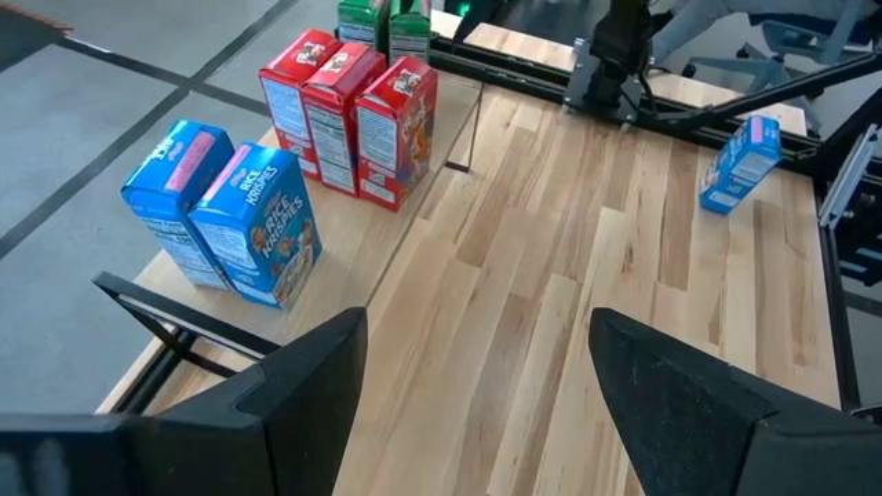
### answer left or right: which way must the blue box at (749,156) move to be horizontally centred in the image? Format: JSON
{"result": "left"}

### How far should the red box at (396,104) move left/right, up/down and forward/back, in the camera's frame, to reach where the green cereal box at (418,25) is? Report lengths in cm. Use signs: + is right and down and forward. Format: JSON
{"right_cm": 1.3, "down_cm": -9.8, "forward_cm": 7.1}

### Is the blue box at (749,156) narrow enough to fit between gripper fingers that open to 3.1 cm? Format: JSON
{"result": false}

